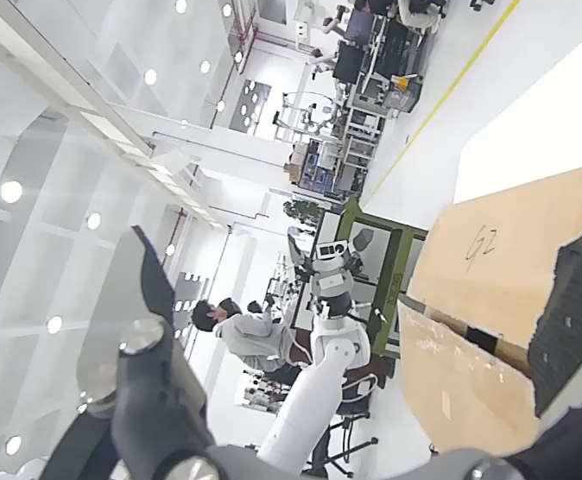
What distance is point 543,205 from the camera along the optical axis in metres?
0.26

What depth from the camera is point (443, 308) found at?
36.9 cm

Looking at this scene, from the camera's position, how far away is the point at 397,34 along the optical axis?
167.95 inches

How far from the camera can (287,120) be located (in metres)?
6.13

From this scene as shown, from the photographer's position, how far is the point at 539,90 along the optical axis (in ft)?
2.00

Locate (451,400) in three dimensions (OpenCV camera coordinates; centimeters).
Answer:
(11.6, 11.9, 29.7)

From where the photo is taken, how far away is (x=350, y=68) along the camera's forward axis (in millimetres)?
4736

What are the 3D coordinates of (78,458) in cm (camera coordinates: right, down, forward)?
(-3.8, 4.0, 8.3)

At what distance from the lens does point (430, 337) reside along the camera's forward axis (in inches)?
13.96

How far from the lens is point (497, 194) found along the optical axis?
1.119 feet

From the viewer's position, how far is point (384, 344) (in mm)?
2081

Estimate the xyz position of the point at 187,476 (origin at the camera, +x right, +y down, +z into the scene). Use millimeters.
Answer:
(-15, 35, 65)
